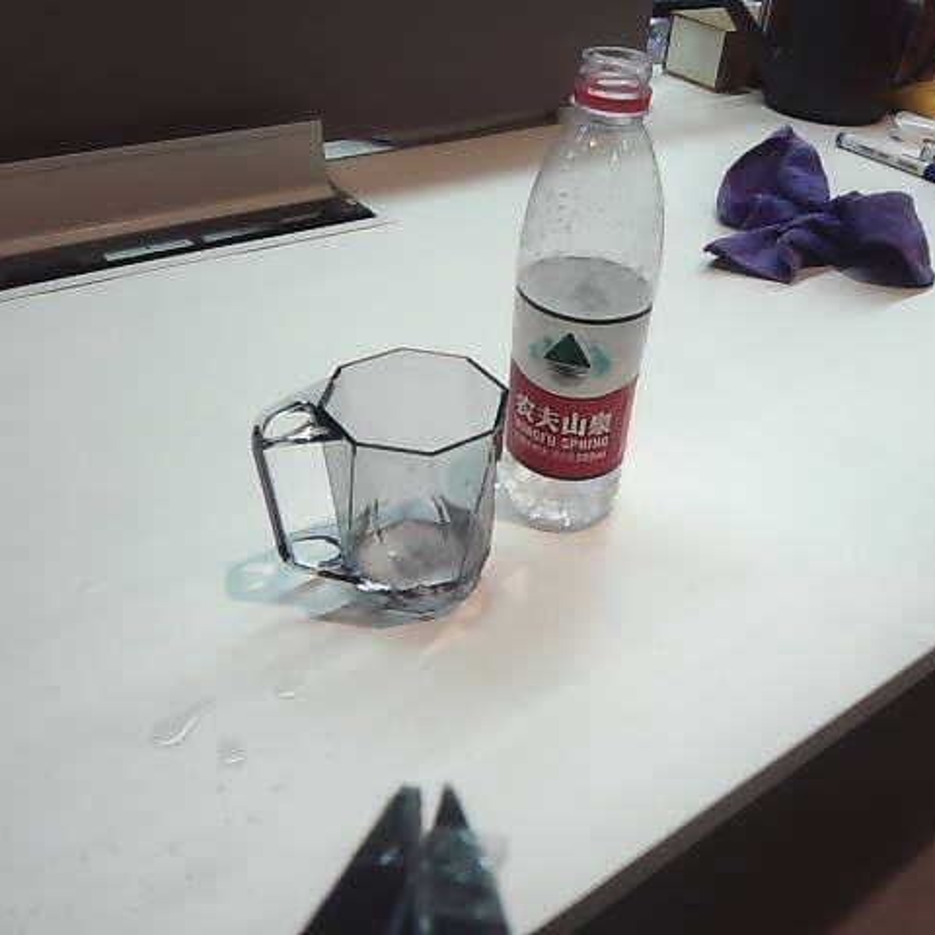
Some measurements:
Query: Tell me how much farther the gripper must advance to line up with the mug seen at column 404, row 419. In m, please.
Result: 0.301 meters
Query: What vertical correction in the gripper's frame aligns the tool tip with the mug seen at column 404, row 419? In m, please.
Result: Down: 0.097 meters
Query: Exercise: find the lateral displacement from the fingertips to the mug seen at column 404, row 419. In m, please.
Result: Left: 0.044 meters
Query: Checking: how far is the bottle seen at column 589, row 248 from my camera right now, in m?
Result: 0.370 meters
